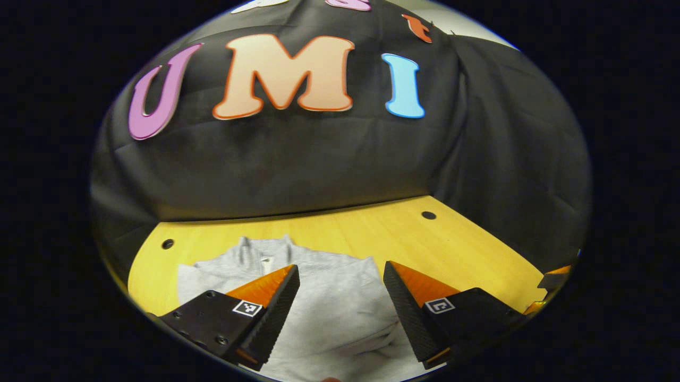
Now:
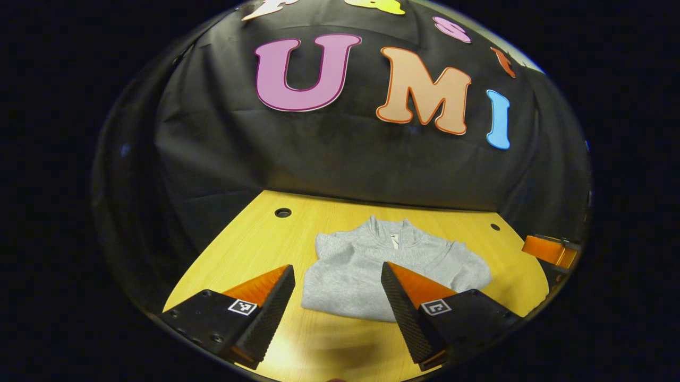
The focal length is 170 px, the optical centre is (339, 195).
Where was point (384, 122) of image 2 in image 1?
[228, 121]
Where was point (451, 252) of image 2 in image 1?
[353, 273]
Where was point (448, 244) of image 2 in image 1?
[349, 261]
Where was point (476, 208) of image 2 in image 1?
[398, 197]
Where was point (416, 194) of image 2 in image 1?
[299, 198]
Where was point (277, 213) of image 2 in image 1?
[164, 245]
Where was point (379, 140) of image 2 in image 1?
[229, 144]
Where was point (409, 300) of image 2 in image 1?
on the gripper
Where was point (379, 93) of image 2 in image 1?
[218, 91]
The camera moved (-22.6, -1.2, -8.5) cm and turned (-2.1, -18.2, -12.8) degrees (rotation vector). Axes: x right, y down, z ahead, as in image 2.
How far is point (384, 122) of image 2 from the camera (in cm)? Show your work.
Match in image 1: (228, 121)
Lens distortion: too large to triangulate
Depth ≈ 42.8 cm
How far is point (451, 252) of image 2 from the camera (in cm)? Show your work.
Match in image 1: (353, 273)
Lens distortion: too large to triangulate
Depth ≈ 35.7 cm
